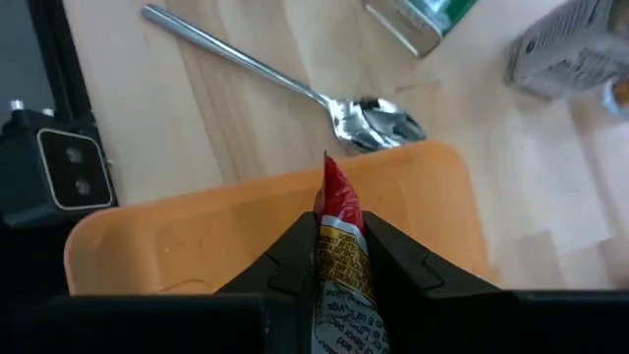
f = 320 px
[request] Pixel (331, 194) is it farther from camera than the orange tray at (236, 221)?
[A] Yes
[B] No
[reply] B
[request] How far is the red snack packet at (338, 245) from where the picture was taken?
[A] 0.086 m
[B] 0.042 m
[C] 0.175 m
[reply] A
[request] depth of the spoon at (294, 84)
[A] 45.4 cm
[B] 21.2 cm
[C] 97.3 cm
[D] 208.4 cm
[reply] B
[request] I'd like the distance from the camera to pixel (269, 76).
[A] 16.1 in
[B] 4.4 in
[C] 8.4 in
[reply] C
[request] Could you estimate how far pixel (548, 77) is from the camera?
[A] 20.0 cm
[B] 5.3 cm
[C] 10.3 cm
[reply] A
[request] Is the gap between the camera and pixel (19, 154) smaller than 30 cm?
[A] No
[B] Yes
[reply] B
